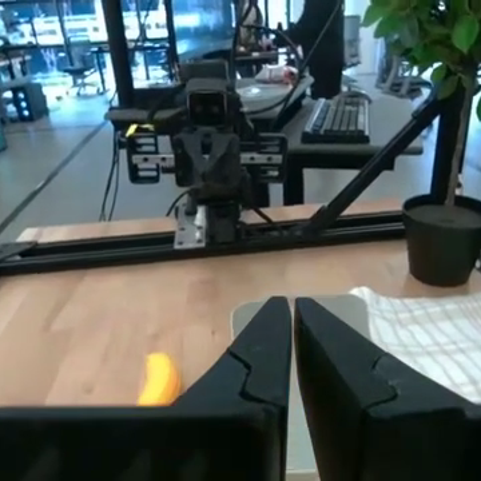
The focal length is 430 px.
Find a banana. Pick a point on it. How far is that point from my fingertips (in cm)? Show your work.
Where the fingertips would meet: pixel (294, 321), depth ≈ 11.0 cm
Banana: pixel (161, 392), depth ≈ 41.1 cm
Ahead = object depth - fingertip depth = 41.1 - 11.0 = 30.1 cm
Right of the fingertips ≈ -9.9 cm
Down from the fingertips ≈ 12.1 cm
Total distance = sqrt(ahead^2 + right^2 + down^2) = sqrt(30.1^2 + (-9.9)^2 + 12.1^2) = 33.9 cm
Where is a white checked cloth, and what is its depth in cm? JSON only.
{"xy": [472, 340], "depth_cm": 47.0}
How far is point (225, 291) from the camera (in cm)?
60.4
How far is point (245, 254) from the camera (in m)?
0.694
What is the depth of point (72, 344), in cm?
52.1
